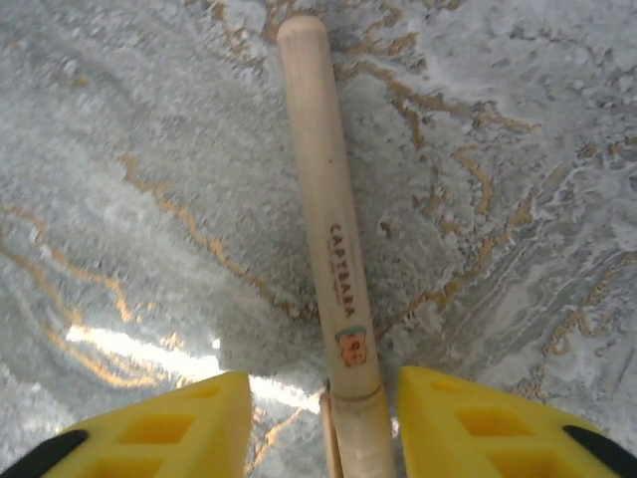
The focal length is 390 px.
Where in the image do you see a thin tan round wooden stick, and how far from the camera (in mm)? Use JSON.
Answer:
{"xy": [319, 170], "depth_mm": 81}

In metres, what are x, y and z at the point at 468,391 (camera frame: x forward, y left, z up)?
(0.076, -0.029, -0.030)

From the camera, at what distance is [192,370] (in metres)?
0.104

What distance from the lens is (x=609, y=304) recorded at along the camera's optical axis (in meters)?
0.088

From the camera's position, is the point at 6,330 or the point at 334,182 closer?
the point at 334,182

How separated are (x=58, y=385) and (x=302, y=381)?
70mm

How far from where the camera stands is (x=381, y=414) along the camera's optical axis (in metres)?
0.094

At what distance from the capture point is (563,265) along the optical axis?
0.286 ft

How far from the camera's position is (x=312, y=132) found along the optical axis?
0.261 ft

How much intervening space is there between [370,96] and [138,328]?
82 mm

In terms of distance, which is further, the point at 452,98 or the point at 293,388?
the point at 293,388

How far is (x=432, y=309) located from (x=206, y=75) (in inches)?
2.93

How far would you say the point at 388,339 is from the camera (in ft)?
0.314

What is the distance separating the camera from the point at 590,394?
0.308ft

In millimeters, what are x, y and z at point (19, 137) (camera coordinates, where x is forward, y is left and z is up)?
(93, 73, 25)

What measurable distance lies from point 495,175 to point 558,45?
2.8cm

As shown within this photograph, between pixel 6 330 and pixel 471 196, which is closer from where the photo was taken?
pixel 471 196

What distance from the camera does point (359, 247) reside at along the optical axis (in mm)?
87
